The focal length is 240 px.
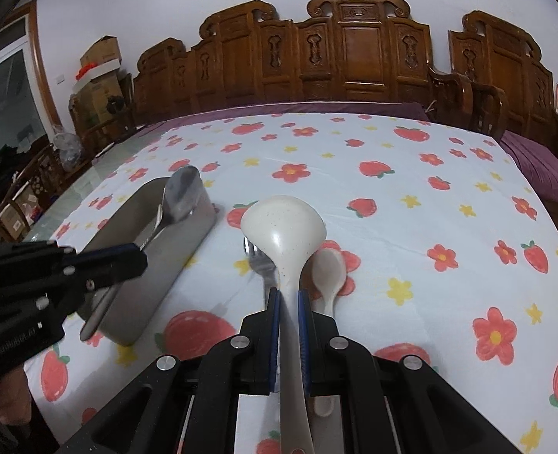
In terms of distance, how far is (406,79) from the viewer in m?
0.86

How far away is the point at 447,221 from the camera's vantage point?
22.9 centimetres

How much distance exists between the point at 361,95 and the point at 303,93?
12.00 inches

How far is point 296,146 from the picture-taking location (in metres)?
0.42

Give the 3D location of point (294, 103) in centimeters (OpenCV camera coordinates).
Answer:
(7.1, -62.5, 109.1)

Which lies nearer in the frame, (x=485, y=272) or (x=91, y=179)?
(x=485, y=272)

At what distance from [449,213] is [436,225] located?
35 mm

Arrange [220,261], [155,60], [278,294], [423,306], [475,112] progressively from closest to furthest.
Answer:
[278,294] < [423,306] < [220,261] < [475,112] < [155,60]

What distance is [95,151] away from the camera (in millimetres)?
1392

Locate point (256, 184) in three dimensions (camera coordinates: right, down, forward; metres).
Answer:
(-0.032, -0.063, 0.346)

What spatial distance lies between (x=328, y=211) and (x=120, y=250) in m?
0.22

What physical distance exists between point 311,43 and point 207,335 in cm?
131.9

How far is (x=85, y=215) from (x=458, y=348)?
66.9 centimetres

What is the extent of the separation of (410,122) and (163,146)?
66.4 cm

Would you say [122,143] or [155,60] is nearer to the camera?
[122,143]

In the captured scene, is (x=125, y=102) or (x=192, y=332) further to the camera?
(x=125, y=102)

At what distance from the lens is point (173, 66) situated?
50.84 inches

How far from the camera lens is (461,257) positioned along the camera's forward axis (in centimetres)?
19.1

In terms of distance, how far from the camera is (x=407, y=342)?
5.84 inches

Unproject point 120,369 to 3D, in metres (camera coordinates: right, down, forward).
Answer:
(-0.156, 0.135, 0.162)

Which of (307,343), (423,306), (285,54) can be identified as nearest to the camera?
(307,343)

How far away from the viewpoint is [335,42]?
90.9 centimetres

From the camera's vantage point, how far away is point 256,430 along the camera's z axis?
0.12m
